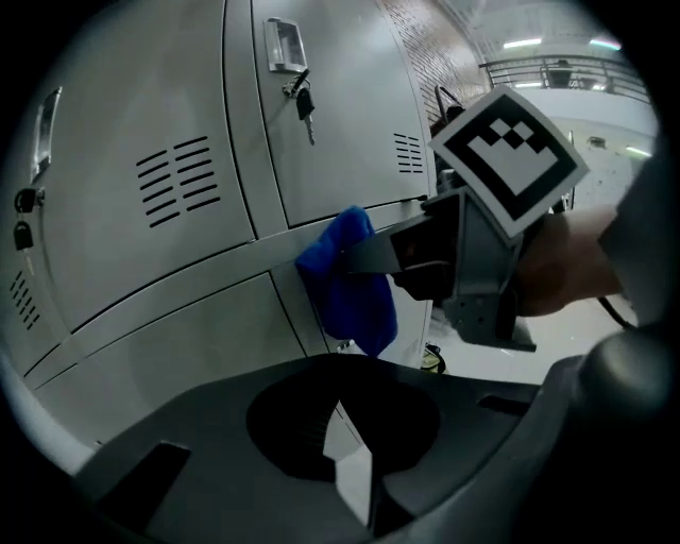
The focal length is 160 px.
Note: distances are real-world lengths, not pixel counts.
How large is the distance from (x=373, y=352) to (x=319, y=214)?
16.5cm

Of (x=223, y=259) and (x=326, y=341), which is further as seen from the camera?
(x=326, y=341)

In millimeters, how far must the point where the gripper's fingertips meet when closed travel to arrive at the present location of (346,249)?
86

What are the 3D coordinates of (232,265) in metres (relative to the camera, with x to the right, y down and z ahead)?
(-0.096, -0.006, 0.126)

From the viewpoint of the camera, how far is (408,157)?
0.671ft

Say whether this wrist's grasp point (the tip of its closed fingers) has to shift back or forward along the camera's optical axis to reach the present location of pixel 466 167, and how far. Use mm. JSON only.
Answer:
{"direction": "back", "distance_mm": 52}

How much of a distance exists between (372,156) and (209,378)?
0.328 meters

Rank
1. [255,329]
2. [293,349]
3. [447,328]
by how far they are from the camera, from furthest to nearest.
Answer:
[447,328], [293,349], [255,329]

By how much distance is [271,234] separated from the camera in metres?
0.138

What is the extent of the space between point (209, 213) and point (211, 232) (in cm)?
1.6

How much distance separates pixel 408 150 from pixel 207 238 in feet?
0.925

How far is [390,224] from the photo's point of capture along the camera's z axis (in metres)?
0.218

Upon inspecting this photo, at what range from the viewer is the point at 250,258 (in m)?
0.133

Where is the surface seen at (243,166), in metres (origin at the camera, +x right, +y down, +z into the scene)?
(-0.081, -0.089, 0.108)

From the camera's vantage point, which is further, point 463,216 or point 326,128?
point 326,128

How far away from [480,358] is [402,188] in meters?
1.273

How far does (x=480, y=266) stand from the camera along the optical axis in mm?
66

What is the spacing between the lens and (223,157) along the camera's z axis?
0.097m

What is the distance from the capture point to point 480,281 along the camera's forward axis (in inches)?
2.65

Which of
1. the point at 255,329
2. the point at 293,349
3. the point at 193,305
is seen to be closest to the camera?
the point at 193,305

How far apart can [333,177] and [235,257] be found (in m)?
0.124

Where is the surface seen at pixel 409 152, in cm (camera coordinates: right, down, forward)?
(10.6, -18.4, 20.2)

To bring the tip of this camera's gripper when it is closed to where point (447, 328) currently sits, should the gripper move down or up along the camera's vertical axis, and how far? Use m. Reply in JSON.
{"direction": "down", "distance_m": 0.370}

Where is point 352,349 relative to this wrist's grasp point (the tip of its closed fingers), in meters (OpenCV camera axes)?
(0.011, 0.074, 0.138)

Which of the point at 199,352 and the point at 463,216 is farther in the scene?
the point at 199,352

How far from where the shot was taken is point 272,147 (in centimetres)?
11.5

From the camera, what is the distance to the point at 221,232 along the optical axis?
0.373ft
